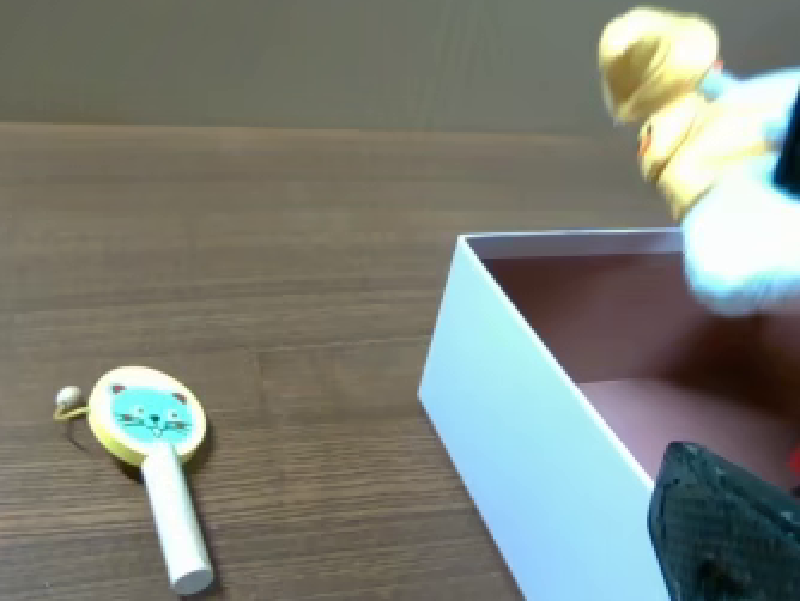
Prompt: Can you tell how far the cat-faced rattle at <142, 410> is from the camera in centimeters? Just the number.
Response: 31.5

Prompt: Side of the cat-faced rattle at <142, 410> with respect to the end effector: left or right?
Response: left

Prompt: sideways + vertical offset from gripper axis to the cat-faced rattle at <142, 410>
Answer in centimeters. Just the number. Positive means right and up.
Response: -5.8, -14.1

